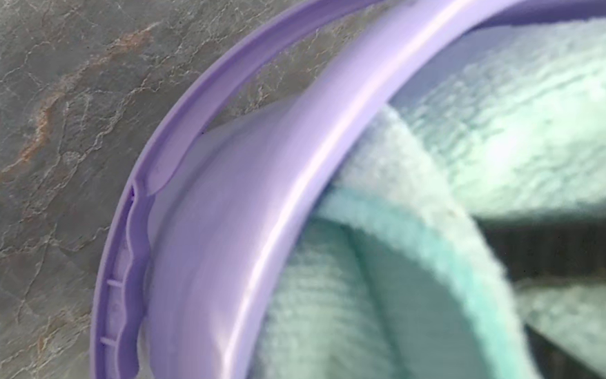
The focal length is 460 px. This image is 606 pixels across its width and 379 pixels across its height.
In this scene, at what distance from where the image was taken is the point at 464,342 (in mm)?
78

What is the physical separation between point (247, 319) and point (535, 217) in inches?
1.99

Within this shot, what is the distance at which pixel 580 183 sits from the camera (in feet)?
0.299

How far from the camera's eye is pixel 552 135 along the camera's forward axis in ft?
0.294

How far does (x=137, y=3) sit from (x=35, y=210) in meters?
0.144

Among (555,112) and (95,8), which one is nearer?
(555,112)

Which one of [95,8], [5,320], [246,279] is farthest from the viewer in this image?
[95,8]

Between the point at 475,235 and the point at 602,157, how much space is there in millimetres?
29

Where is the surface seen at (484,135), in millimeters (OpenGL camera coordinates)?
(29, 9, -88)

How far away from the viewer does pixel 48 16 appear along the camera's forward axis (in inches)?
10.36

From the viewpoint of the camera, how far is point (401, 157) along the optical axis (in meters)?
0.080

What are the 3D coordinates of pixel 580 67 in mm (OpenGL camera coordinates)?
(43, 19, -88)

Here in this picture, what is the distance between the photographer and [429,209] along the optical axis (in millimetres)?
78

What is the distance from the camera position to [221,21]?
309mm

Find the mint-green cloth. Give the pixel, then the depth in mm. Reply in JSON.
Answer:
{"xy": [590, 109], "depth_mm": 89}

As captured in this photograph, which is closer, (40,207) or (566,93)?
(566,93)

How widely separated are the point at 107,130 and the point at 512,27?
9.21 inches

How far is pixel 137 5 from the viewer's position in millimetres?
288
